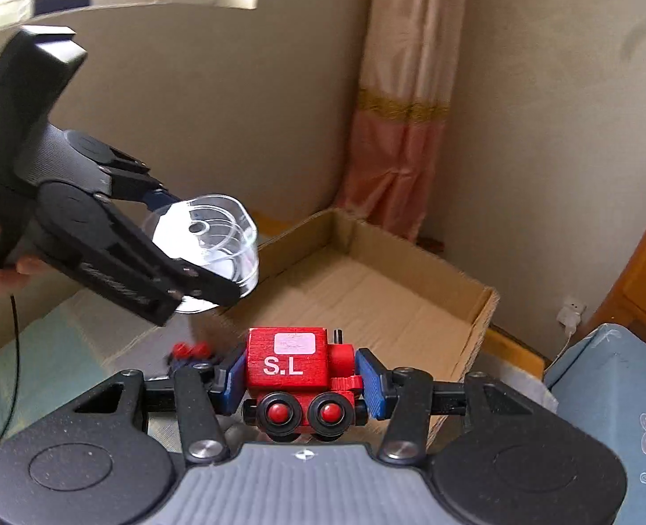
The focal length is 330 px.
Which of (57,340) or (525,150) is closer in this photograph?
(57,340)

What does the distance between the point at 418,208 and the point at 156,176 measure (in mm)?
692

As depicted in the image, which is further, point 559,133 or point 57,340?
point 559,133

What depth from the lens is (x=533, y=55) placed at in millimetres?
675

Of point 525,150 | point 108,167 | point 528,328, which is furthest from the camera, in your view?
point 528,328

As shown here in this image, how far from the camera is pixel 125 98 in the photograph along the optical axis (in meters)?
0.352

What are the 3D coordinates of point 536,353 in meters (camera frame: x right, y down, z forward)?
(0.825, 0.335, 1.043)

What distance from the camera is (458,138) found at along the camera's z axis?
0.938 m

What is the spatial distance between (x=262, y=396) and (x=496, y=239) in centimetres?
108.2

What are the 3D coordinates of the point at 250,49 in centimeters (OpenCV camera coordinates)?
(-11.9, -37.0, 47.6)

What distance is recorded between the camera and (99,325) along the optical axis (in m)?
0.319

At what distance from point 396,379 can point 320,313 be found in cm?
27.1

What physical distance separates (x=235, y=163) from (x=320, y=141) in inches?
10.74

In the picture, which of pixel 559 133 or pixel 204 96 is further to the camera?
pixel 559 133

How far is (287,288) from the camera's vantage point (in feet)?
1.295

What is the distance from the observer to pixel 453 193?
1030mm

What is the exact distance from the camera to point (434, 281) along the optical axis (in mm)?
404

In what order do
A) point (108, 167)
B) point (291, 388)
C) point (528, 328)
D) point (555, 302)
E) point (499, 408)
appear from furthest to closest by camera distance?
point (528, 328) → point (555, 302) → point (108, 167) → point (291, 388) → point (499, 408)

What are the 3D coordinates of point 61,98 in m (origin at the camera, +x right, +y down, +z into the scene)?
(-0.316, -0.208, 0.272)

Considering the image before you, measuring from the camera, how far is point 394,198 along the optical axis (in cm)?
82.1

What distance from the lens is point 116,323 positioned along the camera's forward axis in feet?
1.071

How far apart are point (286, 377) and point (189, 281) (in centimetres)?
6.1

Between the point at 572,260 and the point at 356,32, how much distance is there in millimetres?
928
